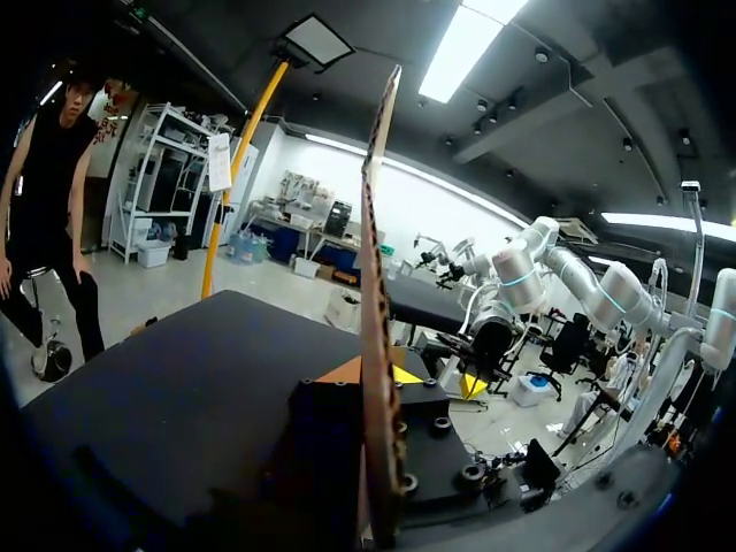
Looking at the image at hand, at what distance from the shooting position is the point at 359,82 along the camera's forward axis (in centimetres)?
306.6

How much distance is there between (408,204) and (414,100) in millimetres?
2140

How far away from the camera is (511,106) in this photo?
82.54 inches

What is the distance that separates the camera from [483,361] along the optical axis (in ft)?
1.257

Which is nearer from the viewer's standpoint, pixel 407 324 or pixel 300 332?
pixel 300 332

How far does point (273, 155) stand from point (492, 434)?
18.285ft

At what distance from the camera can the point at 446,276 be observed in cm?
156.6

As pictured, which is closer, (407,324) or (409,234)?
(407,324)

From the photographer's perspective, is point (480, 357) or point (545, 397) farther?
point (545, 397)

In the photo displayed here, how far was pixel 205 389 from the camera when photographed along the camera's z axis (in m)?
0.298

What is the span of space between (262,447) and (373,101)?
470.9cm

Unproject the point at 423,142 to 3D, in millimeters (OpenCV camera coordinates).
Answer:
(1058, -2522, 4254)

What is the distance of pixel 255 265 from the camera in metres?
3.615

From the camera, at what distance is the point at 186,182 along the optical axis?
2700mm

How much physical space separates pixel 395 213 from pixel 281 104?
11.216ft

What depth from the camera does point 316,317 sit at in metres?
2.615

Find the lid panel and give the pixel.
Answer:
(373, 288)

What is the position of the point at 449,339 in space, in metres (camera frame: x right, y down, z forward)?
(0.762, 0.680, 2.195)
